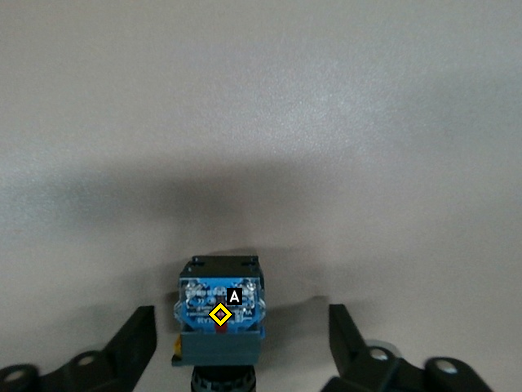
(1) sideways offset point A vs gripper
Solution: left by 0.7 cm
